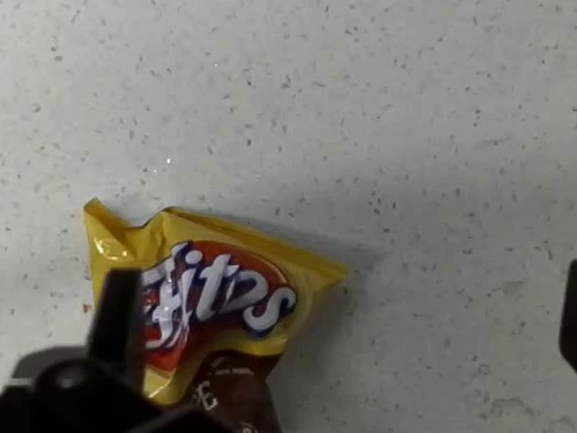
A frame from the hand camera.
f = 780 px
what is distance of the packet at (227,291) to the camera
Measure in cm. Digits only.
31.9
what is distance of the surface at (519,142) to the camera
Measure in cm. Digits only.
37.0
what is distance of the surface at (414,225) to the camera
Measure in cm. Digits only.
37.0
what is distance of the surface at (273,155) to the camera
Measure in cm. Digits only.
35.1
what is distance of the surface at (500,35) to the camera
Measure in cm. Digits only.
35.8
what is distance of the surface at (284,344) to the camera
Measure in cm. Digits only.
33.5
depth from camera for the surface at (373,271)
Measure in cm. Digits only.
37.2
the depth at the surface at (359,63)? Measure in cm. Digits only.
34.9
